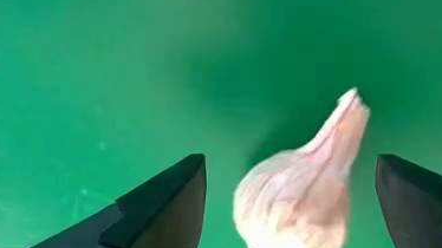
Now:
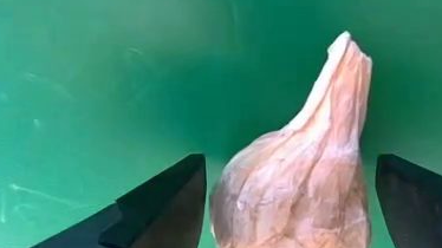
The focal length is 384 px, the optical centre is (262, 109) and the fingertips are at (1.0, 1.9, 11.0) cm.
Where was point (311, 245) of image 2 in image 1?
[304, 235]
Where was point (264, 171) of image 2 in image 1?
[279, 179]
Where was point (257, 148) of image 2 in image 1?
[277, 160]
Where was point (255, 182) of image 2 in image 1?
[272, 185]
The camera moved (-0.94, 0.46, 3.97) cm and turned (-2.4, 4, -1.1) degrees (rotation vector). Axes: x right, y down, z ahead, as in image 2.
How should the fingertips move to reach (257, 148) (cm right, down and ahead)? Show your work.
Same point in image 1: (277, 160)
Lens distortion: small
Corrected for the turn = (277, 160) rotated by (2.4, -4, 1.1) degrees = (249, 144)
Disparity in x = 249 - 257 = -8 px, too small to triangulate
Depth ≈ 10.5 cm
Right of the camera = (x - centre x) * depth / focal length = (257 - 262) * 10.5 / 384 = -0.1 cm
Down from the camera = (y - centre y) * depth / focal length = (148 - 109) * 10.5 / 384 = 1.1 cm
Offset = (right, down, depth) - fingertips = (-0.1, 1.1, 10.5) - (1.0, 1.9, 11.0) = (-1.1, -0.8, -0.5) cm
Between the fingers? yes
